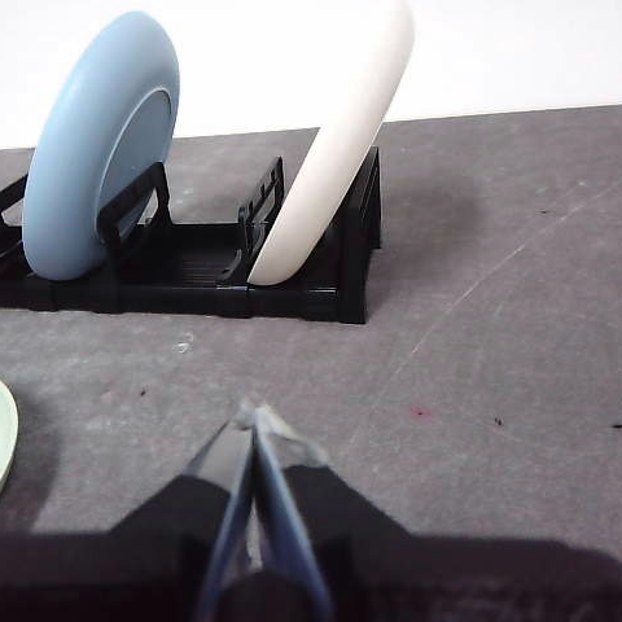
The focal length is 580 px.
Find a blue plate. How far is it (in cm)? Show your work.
Pixel: (108, 128)
Edges: (35, 271), (162, 29)
Size in pixels = √((162 - 35)² + (271 - 29)²) = 273 px
Actual size ≈ 18.1 cm
Distance = focal length × actual size / size in pixels = 580 × 18.1 / 273 = 38.5 cm
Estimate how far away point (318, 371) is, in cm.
34.3
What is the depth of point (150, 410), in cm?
33.6
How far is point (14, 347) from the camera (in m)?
0.411
